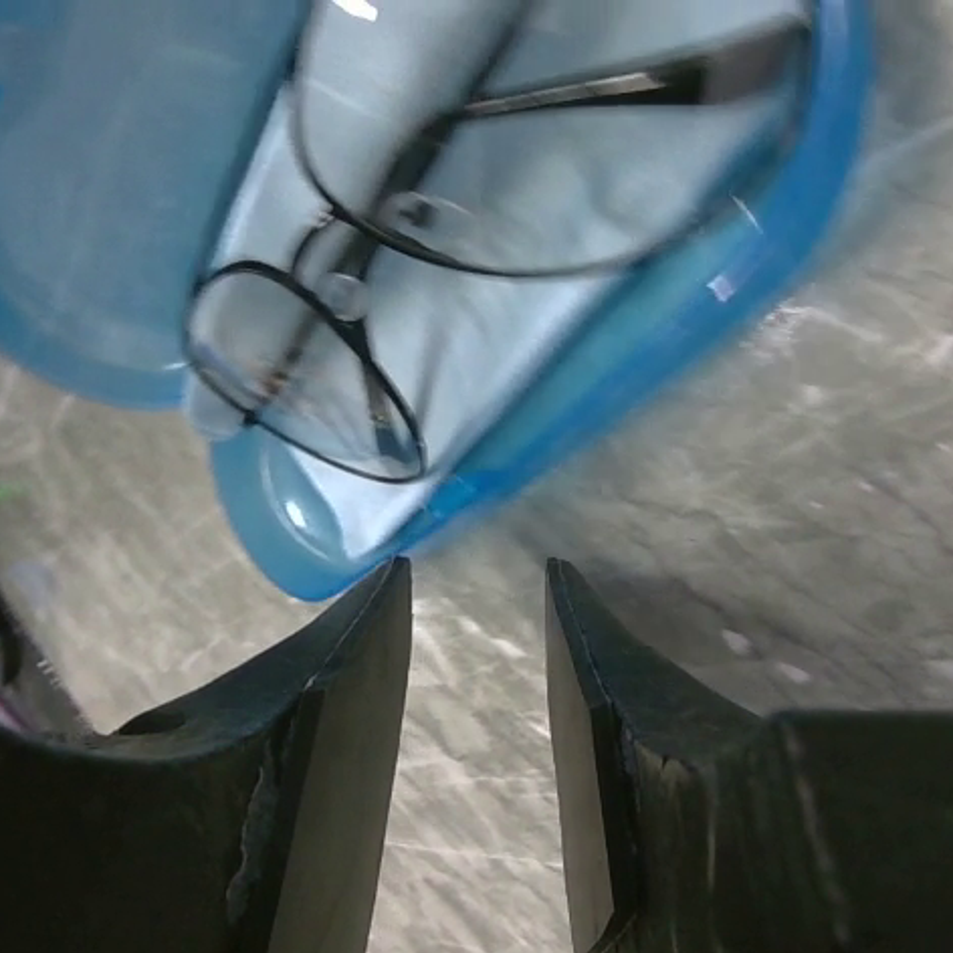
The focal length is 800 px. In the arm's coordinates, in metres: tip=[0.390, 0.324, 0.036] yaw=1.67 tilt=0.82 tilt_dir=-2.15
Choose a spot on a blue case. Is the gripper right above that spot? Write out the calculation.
Blue case: pixel (687, 301)
Spot straight below the gripper: (530, 546)
Offset right in the picture ≈ 0.032 m
Offset up in the picture ≈ 0.053 m
Picture right, in the arm's axes = (cos(yaw), sin(yaw)) = (cos(1.67), sin(1.67)) = (-0.099, 0.995)
Picture up, in the arm's axes = (-sin(yaw), cos(yaw)) = (-0.995, -0.099)
Move = offset right * picture right + offset up * picture up = 0.032 * (-0.099, 0.995) + 0.053 * (-0.995, -0.099) = (-0.056, 0.027) m
New position = tip + move = (0.390, 0.324) + (-0.056, 0.027) = (0.334, 0.351) m
Distance to move = sqrt((-0.056)^2 + 0.027^2) = 0.062 m
Lined up (within 0.02 m)? 0.062 >= 0.02, so no
